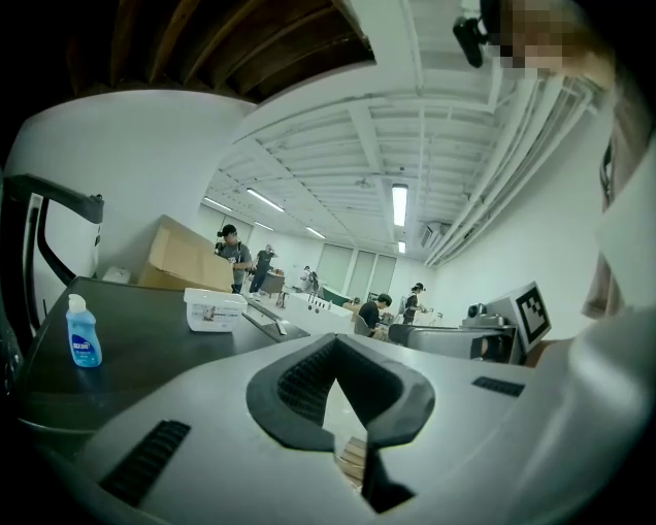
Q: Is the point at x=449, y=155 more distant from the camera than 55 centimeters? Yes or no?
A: yes
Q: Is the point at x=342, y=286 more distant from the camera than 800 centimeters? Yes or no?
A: no
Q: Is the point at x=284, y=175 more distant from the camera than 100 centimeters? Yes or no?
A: yes
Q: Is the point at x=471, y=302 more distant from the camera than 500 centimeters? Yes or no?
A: no
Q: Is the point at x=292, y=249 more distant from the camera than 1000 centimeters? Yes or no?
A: no
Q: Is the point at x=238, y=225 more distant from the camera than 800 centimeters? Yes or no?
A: no
